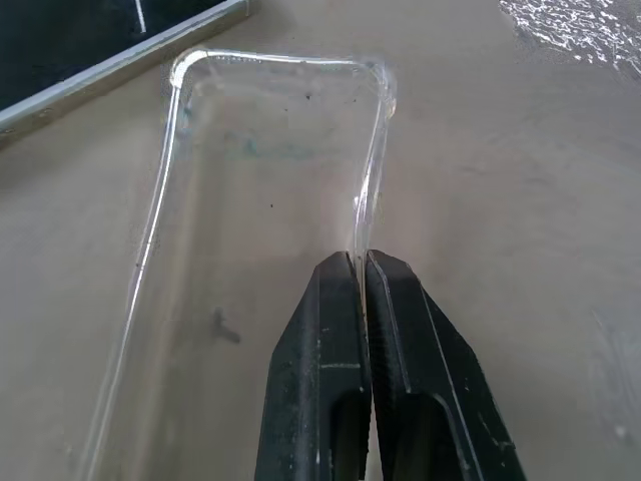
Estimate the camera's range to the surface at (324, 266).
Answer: 9.6 centimetres
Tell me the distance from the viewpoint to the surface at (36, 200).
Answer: 9.8 centimetres
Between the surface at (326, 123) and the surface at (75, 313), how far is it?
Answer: 8.6 centimetres
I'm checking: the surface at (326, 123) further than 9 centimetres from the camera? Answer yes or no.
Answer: Yes
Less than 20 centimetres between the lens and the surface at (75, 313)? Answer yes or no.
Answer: Yes
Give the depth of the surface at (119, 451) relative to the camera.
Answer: 8.3 centimetres
